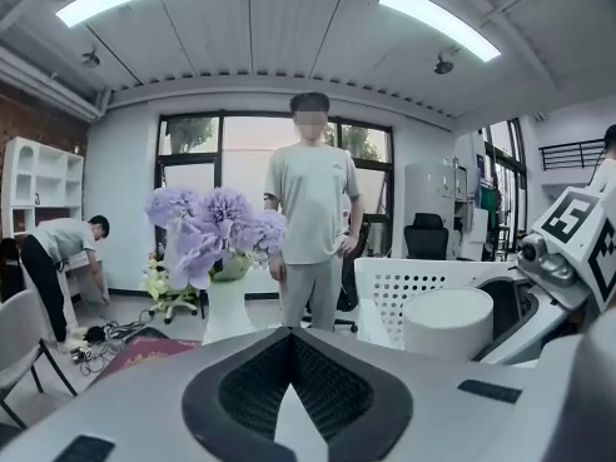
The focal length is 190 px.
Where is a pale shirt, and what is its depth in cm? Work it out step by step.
Location: (308, 178)
Edge pixels: (300, 144), (329, 257)
Apparent size = sqrt((329 - 300)^2 + (257 - 144)^2) = 117 px
Physical size: about 60.8 cm
Distance = focal length * physical size / apparent size = 190 * 60.8 / 117 = 98.7 cm
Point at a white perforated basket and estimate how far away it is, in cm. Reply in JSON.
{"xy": [386, 283], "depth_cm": 28.2}
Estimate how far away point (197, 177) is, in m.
2.405
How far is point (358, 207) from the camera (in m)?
1.088
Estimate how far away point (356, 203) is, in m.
1.082
